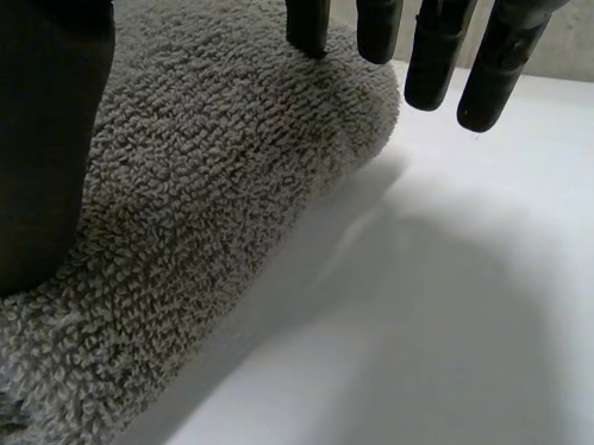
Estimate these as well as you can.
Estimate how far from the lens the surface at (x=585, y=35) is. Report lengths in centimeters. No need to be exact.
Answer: 53 centimetres, roughly.
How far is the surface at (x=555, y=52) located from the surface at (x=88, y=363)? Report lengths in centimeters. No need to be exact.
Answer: It comes to 59 centimetres.
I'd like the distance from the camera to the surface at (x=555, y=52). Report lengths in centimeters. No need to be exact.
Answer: Depth: 55 centimetres.
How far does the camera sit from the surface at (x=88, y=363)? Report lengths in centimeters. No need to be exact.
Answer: 18 centimetres or so.
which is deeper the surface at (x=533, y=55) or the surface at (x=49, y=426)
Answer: I'd go with the surface at (x=533, y=55).
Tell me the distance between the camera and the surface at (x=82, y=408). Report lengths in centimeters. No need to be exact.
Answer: The depth is 17 centimetres.
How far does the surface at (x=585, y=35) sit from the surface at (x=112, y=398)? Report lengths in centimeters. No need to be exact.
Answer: I get 60 centimetres.
